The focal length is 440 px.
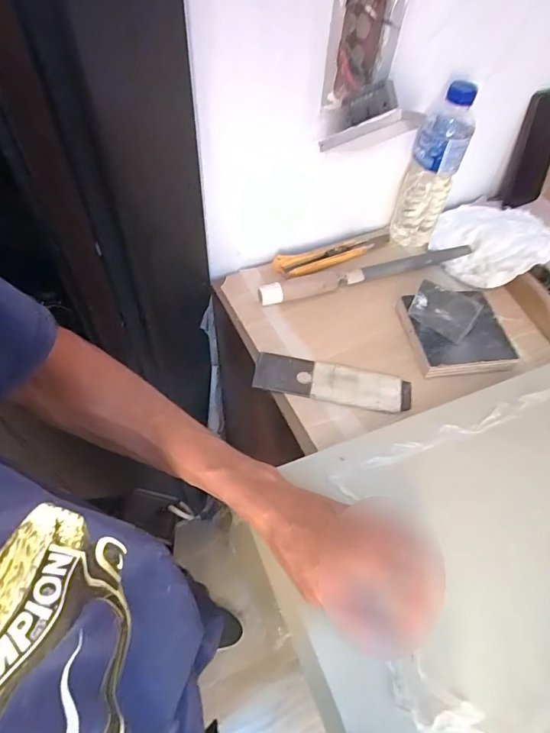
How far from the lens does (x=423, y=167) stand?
59.8cm

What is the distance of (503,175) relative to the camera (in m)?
0.75

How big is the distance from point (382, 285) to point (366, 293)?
2.8cm

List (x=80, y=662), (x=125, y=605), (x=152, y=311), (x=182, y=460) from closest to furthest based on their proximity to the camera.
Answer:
(x=80, y=662), (x=125, y=605), (x=182, y=460), (x=152, y=311)

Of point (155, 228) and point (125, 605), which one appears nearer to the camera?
point (125, 605)

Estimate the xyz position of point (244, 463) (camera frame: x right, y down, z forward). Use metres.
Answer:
(-0.026, 0.084, 0.377)

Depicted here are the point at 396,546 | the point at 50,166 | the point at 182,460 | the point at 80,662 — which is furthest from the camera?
the point at 50,166

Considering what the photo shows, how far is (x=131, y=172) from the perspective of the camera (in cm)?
44.2

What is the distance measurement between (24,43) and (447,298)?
0.47m

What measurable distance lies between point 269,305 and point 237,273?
0.274 ft

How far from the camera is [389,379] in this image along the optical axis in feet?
1.72

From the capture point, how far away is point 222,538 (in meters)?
1.33

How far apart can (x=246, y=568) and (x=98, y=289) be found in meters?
1.00

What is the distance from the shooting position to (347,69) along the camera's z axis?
50.4 cm

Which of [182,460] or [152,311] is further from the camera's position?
[152,311]

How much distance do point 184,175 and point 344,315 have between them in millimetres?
273

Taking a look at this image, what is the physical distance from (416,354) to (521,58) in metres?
0.45

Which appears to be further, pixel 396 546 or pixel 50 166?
pixel 50 166

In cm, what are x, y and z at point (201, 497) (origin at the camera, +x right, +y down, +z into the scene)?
(-21.9, 38.9, 130.1)

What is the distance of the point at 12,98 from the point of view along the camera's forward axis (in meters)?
0.36

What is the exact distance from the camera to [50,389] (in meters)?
0.36

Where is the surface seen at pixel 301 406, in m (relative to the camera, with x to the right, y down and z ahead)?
(0.030, 0.046, 0.501)

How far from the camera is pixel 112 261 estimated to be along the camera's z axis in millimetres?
550
